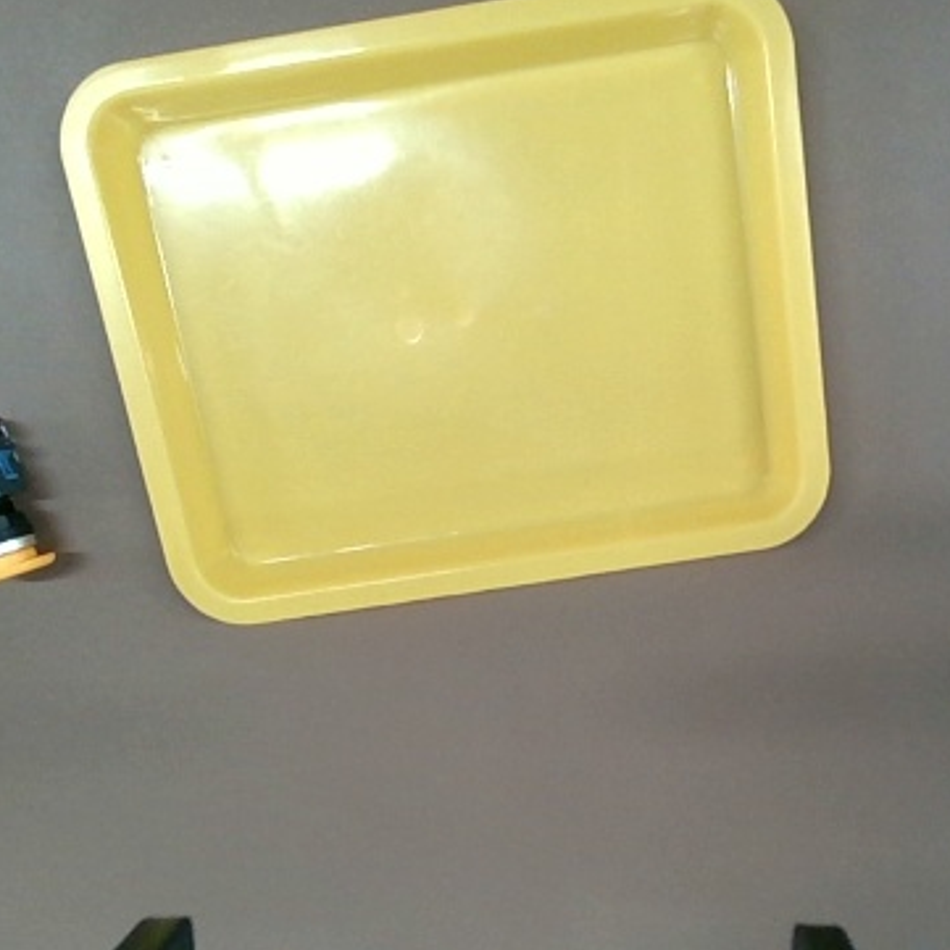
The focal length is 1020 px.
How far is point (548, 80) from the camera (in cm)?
47.6
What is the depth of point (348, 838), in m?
0.580
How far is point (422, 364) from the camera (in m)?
0.510
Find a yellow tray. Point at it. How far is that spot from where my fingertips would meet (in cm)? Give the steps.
Where the fingertips would meet: pixel (502, 948), depth ≈ 16.4 cm
Yellow tray: pixel (461, 298), depth ≈ 50.2 cm
Ahead = object depth - fingertip depth = 50.2 - 16.4 = 33.8 cm
Right of the fingertips ≈ -4.2 cm
Down from the fingertips ≈ -19.7 cm
Distance = sqrt(ahead^2 + right^2 + down^2) = sqrt(33.8^2 + (-4.2)^2 + (-19.7)^2) = 39.3 cm
